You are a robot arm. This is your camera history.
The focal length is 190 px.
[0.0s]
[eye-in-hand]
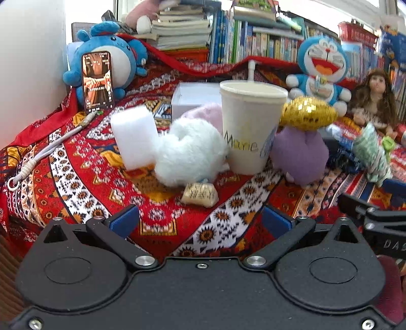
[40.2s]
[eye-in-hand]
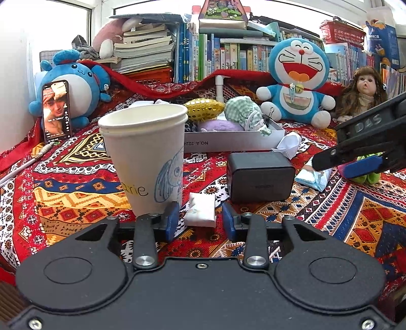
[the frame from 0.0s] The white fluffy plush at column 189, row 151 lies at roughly 18cm from the camera.
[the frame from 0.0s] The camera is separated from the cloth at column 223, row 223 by 15cm.
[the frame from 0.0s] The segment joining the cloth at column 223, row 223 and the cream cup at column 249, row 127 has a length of 10cm.
